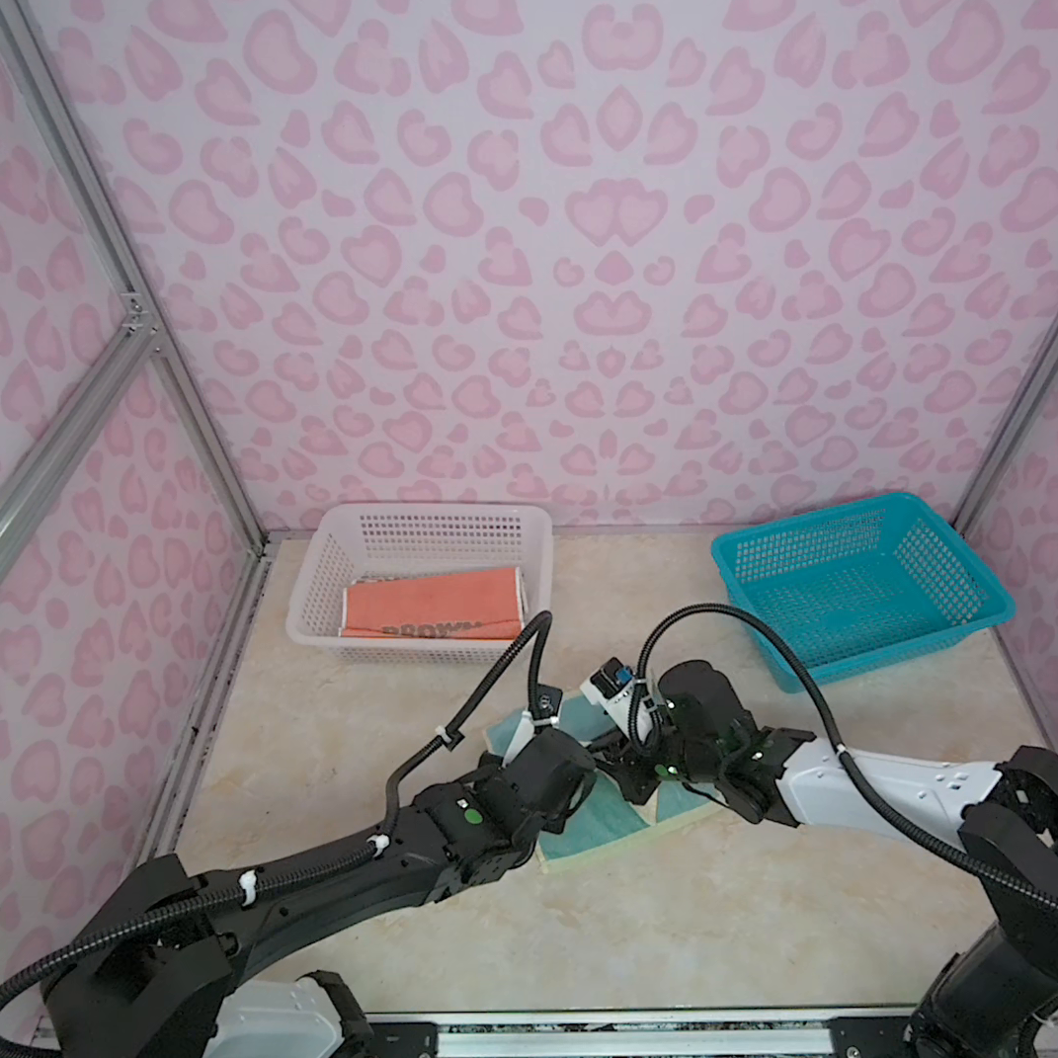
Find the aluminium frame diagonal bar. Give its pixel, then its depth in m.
(132, 337), 0.908 m
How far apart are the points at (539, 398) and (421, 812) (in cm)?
67.8
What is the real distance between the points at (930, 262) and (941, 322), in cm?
9.1
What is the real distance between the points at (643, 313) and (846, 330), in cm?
27.6
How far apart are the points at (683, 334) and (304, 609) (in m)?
0.640
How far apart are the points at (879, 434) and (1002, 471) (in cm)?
20.5
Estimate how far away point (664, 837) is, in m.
0.904
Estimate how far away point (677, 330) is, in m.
1.001
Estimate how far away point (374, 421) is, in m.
1.106
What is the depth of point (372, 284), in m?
0.948
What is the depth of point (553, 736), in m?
0.666
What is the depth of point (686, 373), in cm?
105.0
